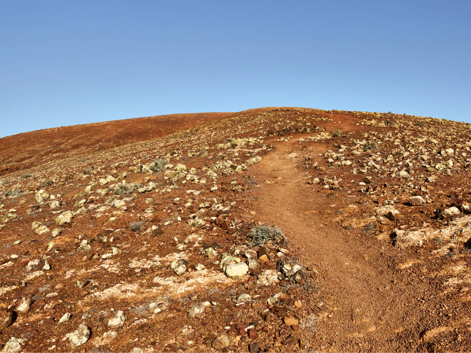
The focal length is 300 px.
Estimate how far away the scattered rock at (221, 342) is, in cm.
405.5
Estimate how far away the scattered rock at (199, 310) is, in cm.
468.4
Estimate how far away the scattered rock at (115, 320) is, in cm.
444.1
